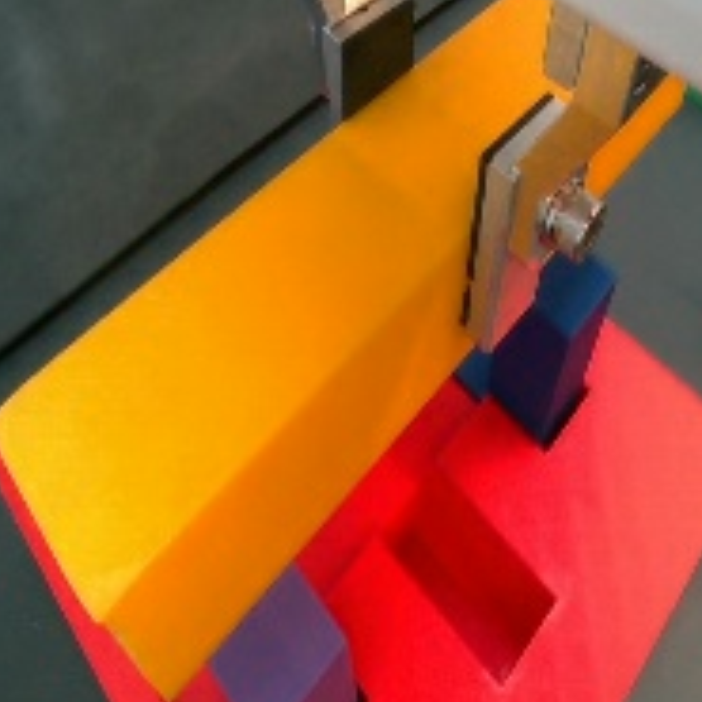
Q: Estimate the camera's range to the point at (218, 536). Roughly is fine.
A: 98 millimeters
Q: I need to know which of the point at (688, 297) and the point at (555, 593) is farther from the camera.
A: the point at (688, 297)
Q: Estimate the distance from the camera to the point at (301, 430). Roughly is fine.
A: 104 millimeters
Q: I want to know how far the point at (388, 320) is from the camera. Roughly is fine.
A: 110 millimeters
